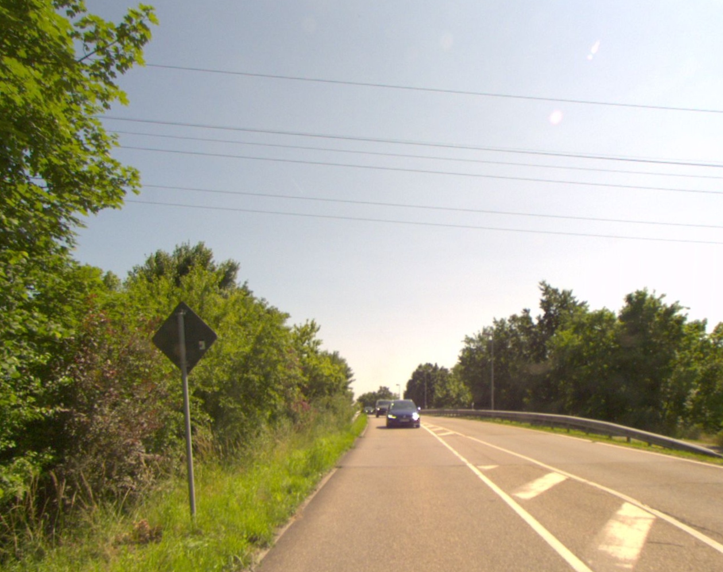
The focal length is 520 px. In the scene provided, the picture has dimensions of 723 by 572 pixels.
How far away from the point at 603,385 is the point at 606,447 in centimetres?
2032

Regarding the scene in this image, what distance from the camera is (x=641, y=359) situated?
81.3 feet

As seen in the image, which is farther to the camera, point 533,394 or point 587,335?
point 533,394

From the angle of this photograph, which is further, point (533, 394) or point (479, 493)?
point (533, 394)

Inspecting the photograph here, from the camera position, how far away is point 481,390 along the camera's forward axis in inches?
2224

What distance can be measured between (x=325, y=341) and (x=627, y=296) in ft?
58.1

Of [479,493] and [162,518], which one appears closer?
[162,518]

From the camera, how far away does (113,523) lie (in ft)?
21.4

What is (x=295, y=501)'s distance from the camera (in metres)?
7.52

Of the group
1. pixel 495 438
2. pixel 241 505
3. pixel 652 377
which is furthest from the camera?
pixel 652 377

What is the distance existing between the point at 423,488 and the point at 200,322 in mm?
6449

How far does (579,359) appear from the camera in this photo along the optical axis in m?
30.1

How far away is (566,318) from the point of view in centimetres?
3603

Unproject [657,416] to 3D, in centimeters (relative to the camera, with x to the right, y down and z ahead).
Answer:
(1623, 698, 2652)

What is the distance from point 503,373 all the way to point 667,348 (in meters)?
22.6

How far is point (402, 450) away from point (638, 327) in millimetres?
17599

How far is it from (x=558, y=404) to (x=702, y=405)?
12930 mm

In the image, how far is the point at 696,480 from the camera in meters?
9.18

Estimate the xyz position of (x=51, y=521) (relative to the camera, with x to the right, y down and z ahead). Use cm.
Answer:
(-369, 282, 612)

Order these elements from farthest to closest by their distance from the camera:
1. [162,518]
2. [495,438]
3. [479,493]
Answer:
[495,438] > [479,493] > [162,518]

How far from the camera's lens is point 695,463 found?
36.8ft

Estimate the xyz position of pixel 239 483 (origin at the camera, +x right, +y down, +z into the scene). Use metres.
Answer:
(-2.16, 3.54, 9.06)

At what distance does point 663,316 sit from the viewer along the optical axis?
83.9 feet
